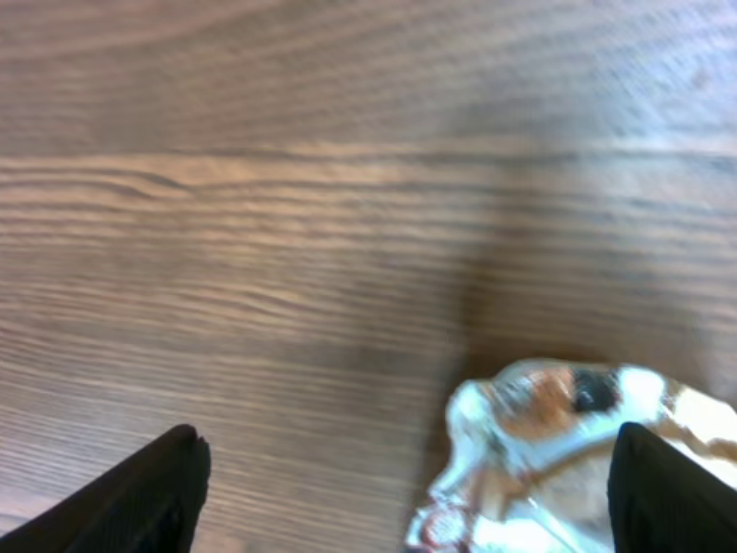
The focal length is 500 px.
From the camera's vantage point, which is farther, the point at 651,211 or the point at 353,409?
the point at 353,409

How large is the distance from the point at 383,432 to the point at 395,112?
0.373 feet

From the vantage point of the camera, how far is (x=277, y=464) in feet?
0.664

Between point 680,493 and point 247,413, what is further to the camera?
point 247,413

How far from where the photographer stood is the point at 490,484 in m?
0.141

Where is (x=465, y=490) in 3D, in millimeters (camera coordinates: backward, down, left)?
(-146, 63, -29)

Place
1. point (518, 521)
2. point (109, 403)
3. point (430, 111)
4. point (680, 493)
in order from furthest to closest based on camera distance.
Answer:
1. point (109, 403)
2. point (430, 111)
3. point (518, 521)
4. point (680, 493)

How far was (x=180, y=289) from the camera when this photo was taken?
0.671 ft

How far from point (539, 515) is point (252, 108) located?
0.531 ft

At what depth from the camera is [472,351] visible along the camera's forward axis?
0.554 ft

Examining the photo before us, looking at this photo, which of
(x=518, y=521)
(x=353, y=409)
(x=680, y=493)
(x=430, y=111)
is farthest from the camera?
(x=353, y=409)

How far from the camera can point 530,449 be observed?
0.134 m

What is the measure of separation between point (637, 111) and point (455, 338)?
0.296ft

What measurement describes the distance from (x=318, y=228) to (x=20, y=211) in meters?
0.142

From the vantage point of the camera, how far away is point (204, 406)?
20.9 cm

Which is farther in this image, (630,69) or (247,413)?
(247,413)

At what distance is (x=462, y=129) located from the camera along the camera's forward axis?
0.159 m

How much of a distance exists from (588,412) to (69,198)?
214 millimetres

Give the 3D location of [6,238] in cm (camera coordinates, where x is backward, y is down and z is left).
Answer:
(-23.1, -1.7, 16.1)

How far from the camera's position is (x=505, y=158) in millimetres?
156

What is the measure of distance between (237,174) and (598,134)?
0.125 metres

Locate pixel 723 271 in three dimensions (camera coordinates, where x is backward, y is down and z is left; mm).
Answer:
(-140, -2, -105)

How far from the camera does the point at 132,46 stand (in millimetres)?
195
